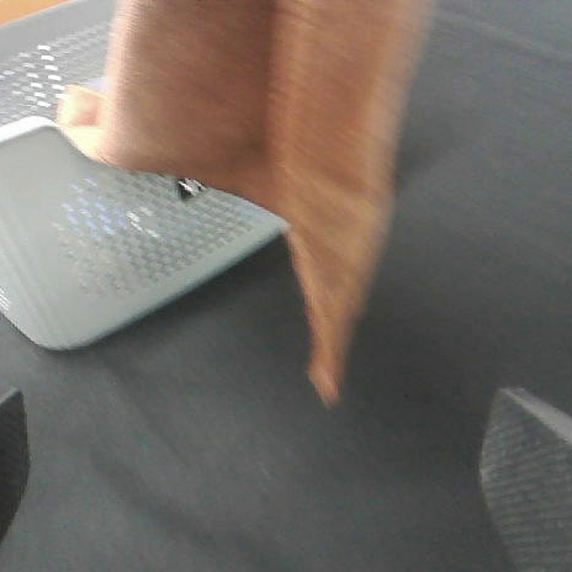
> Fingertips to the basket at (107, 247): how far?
Measured from the fingertips, the basket at (107, 247) is 10.0 inches away.
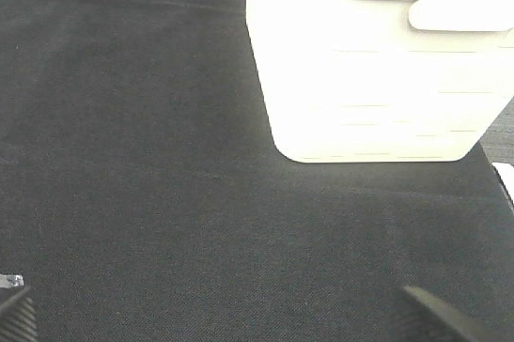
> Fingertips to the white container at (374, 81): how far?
Measured from the fingertips, the white container at (374, 81) is 11.6 inches away.
